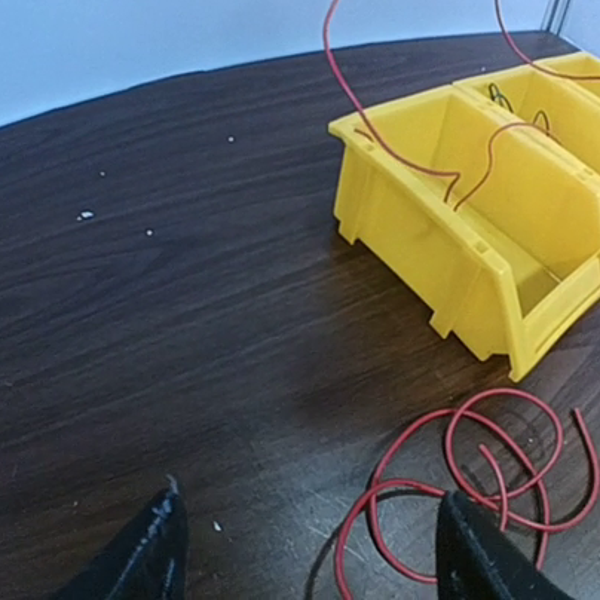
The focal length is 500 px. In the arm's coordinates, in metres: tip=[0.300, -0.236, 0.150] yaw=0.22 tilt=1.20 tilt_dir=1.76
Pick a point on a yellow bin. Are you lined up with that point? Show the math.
Yellow bin: at (507, 269)
Going straight down, the gripper lands at: (287, 590)
Offset right in the image ≈ 0.098 m
Offset up in the image ≈ 0.130 m
Image right, in the arm's axes = (cos(yaw), sin(yaw)) = (cos(0.22), sin(0.22)) = (0.976, 0.218)
Image up, in the arm's axes = (-sin(yaw), cos(yaw)) = (-0.218, 0.976)
Move = offset right × image right + offset up × image up = 0.098 × (0.976, 0.218) + 0.130 × (-0.218, 0.976) = (0.067, 0.148) m
Goal = tip + move = (0.300, -0.236) + (0.067, 0.148) = (0.367, -0.088) m
Length of the move = √(0.067² + 0.148²) = 0.162 m
Lined up (within 0.02 m)? 0.162 ≥ 0.02, so no
